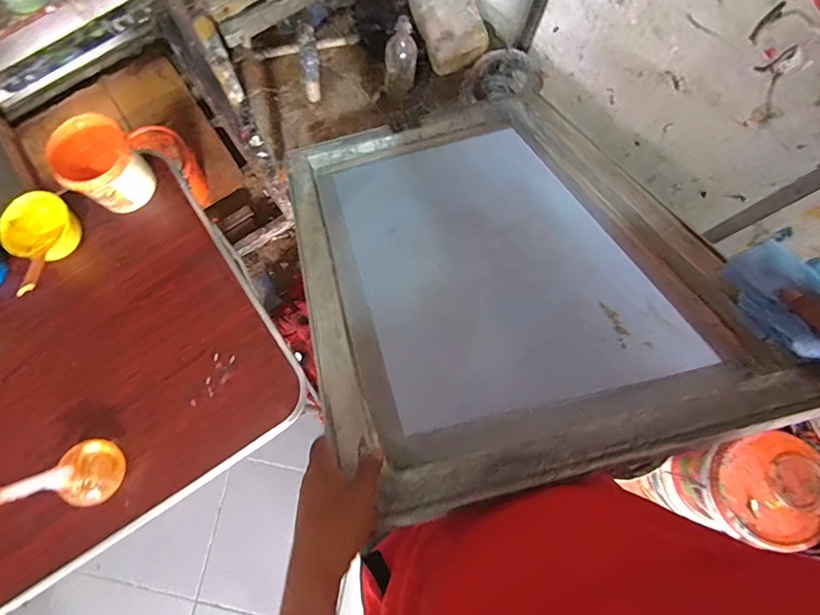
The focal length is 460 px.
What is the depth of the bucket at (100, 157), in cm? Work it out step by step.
Edge pixels: (67, 119), (131, 212)
Actual size ≈ 19.1 cm
Size in pixels = √((131 - 67)² + (212 - 119)²) = 113 px
Distance from the camera = focal length · actual size / size in pixels = 460 · 19.1 / 113 = 77.8 cm
